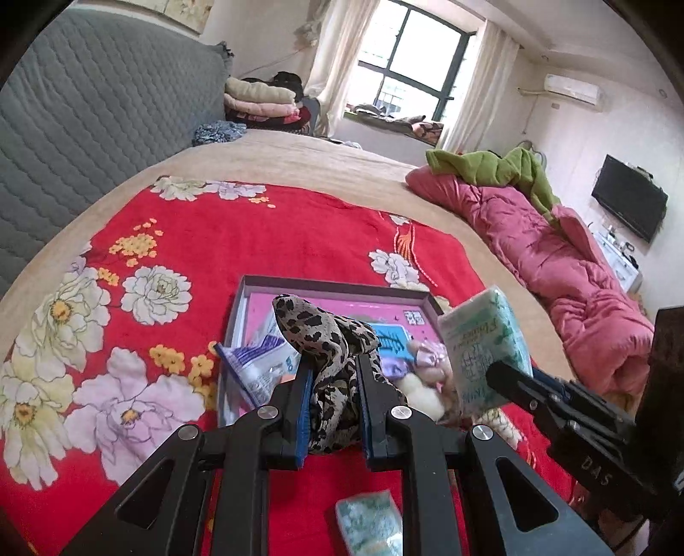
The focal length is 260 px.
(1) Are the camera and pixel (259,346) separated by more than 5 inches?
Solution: Yes.
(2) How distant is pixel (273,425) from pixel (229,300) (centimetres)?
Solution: 29.6 centimetres.
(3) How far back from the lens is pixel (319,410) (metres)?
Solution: 0.095 metres.
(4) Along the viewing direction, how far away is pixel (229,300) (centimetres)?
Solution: 34.0 centimetres.
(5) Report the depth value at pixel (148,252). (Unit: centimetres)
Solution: 34.0 centimetres.
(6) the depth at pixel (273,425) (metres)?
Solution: 0.074 metres.
